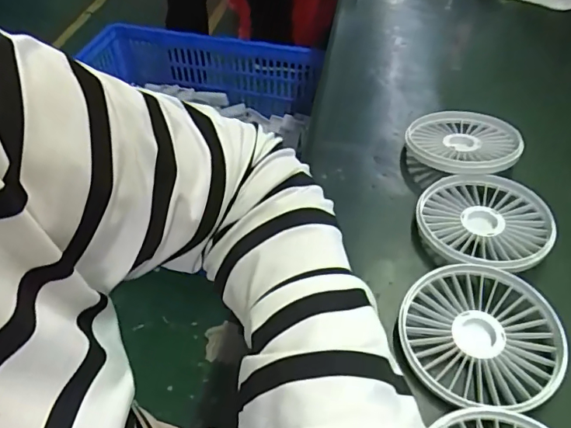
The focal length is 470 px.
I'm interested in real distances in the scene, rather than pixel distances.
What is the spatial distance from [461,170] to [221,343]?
0.85m

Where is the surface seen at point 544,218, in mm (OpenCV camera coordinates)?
(181, 3, 338)

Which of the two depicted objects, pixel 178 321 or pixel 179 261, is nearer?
pixel 179 261

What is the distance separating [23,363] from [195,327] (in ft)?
3.10

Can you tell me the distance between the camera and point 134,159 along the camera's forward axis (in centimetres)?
21.1

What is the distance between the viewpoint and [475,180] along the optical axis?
37.1 cm

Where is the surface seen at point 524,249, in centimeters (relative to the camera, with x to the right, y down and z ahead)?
(16.2, 2.4, 32.8)

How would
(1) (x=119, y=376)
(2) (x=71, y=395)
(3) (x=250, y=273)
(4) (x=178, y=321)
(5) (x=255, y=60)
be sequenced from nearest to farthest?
(2) (x=71, y=395) < (1) (x=119, y=376) < (3) (x=250, y=273) < (4) (x=178, y=321) < (5) (x=255, y=60)

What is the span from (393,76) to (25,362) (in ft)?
1.40

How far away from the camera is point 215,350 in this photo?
43.01 inches

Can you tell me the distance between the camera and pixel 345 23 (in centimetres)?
59.1

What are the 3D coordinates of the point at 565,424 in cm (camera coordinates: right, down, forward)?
(14.3, 10.7, 24.9)

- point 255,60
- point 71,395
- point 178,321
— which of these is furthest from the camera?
point 255,60

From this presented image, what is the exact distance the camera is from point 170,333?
3.476 ft

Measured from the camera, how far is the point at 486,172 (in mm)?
368

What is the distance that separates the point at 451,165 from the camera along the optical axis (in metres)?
0.37

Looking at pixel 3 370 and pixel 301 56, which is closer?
pixel 3 370

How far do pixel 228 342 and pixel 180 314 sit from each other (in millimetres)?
127

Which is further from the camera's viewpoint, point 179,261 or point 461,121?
point 461,121

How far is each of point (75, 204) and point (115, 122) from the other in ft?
0.13

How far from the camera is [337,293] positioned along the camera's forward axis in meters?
0.23

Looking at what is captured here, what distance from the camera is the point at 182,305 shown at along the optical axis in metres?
1.10
